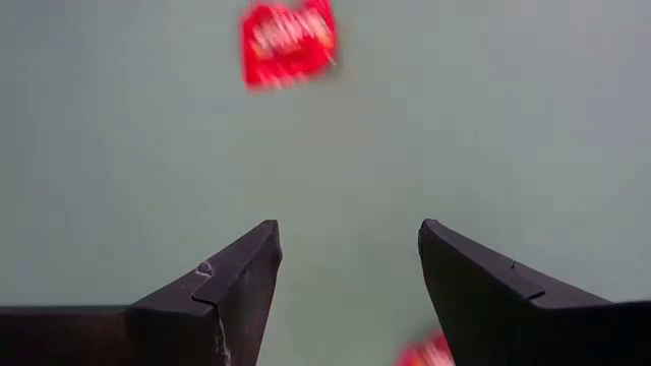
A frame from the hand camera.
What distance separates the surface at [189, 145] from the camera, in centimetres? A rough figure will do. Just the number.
27
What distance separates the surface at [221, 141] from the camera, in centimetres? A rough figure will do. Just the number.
27
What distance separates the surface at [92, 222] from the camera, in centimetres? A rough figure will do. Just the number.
27
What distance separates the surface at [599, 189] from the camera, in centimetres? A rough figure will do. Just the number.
23
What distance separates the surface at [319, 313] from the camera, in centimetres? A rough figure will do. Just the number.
24
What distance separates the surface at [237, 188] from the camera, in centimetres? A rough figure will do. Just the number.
26
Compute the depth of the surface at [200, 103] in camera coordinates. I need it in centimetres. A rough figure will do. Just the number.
28
